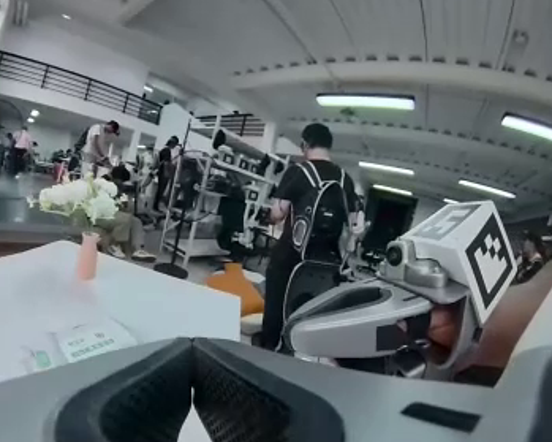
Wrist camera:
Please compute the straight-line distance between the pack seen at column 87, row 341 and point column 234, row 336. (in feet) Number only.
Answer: 1.2
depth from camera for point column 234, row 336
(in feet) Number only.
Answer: 1.8
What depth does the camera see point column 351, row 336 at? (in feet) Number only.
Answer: 0.5
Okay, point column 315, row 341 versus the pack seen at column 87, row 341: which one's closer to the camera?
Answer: point column 315, row 341
